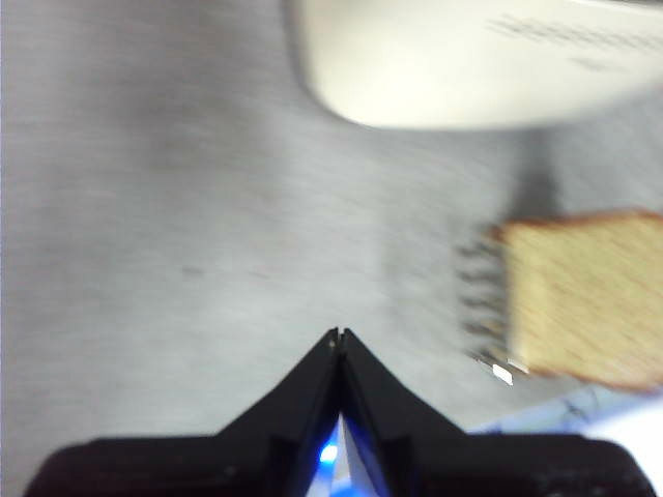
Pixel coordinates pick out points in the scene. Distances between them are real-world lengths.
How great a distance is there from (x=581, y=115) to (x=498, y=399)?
246mm

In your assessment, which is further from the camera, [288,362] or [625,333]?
[625,333]

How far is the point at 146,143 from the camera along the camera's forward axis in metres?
0.28

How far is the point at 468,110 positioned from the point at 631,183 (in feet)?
0.64

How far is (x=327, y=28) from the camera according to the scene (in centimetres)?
24.5

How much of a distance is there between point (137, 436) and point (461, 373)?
21.4cm

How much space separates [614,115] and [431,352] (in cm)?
27.2

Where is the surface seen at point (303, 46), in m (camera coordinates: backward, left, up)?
(-0.282, 0.022, 0.121)

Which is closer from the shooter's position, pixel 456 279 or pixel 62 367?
pixel 62 367

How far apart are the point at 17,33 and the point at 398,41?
8.35 inches

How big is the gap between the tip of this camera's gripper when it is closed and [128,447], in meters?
0.07

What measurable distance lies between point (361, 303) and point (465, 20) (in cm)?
18.3

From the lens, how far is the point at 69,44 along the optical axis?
270 millimetres

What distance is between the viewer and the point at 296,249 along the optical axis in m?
0.30

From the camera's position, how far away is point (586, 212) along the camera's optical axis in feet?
1.29

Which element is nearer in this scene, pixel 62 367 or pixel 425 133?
pixel 62 367

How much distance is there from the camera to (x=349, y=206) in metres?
0.32

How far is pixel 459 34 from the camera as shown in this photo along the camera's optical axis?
0.670 feet

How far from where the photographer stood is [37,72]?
26.2 cm

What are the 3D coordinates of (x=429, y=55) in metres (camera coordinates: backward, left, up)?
(-0.223, -0.042, 0.092)

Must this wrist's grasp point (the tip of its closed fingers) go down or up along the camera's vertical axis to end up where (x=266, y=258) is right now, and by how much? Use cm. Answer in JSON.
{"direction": "up", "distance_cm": 2.4}

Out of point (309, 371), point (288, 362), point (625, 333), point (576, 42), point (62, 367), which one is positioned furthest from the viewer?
point (625, 333)

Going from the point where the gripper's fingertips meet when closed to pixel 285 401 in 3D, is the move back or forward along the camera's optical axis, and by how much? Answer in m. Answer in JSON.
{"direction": "back", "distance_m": 0.033}

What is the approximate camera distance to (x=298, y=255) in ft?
1.00

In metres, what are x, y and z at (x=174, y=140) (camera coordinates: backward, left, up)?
(-0.284, 0.099, 0.066)

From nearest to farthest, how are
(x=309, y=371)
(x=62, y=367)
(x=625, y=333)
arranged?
(x=309, y=371)
(x=62, y=367)
(x=625, y=333)

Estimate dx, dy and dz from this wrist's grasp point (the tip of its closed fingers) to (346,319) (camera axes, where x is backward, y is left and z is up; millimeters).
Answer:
(-188, -4, -17)
